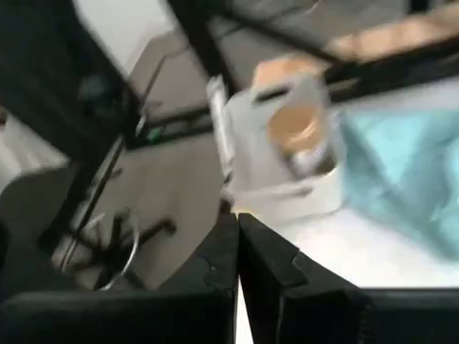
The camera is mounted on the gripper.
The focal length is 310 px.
Question: In this picture, how far from the camera is the tan-gold cap at pixel (295, 125)?
Answer: 32.5 centimeters.

Question: Set the gripper width for the tan-gold cap at pixel (295, 125): how wide is it?
Answer: 5.5 centimeters.

